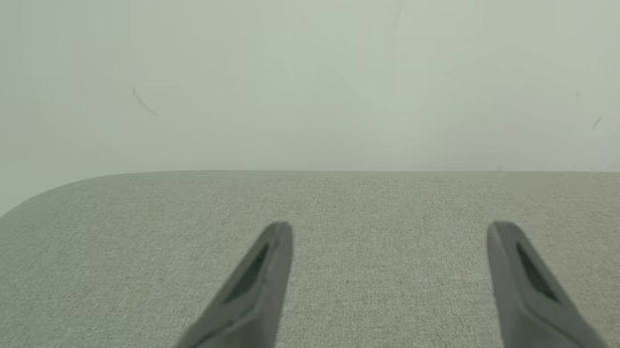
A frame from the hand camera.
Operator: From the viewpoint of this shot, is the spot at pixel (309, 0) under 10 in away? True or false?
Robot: False.
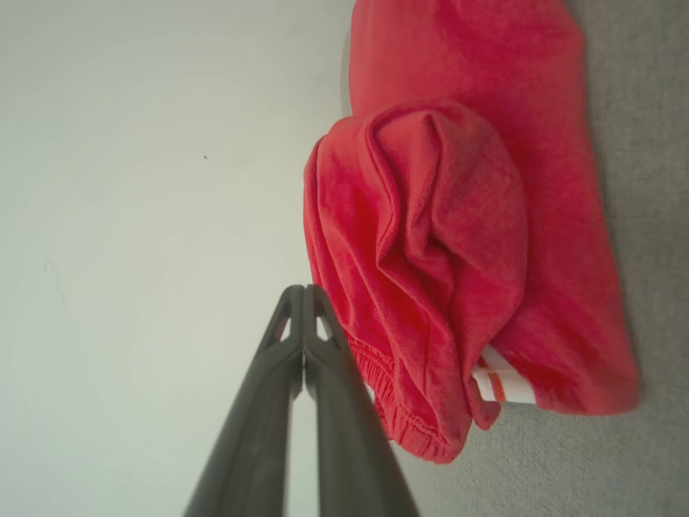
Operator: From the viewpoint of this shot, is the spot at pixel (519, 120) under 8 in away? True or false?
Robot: True.
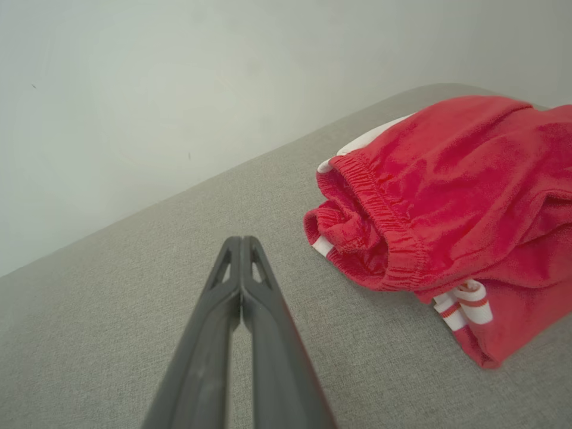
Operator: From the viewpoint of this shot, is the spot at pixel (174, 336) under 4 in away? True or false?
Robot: False.
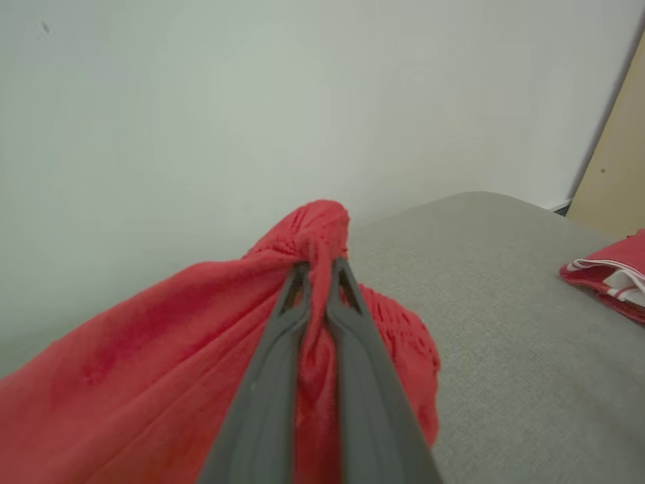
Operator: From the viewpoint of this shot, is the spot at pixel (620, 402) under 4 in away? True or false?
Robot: False.
